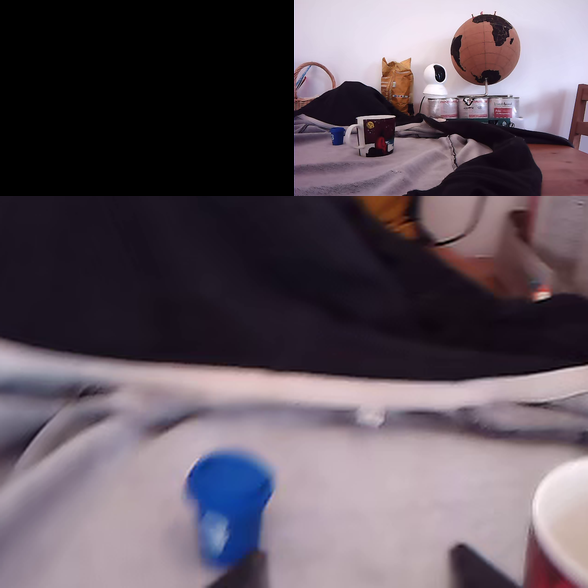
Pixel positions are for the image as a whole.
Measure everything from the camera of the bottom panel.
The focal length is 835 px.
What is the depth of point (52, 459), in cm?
39.0
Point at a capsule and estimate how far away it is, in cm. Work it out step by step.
Location: (230, 501)
Edges: (210, 565), (238, 454)
Span in the image = √((238 - 210)² + (565 - 454)²) = 114 px
Actual span ≈ 5.0 cm
Distance = focal length · actual span / span in the image = 835 · 5.0 / 114 = 36.6 cm
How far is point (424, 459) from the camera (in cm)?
43.5
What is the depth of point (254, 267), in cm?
45.9
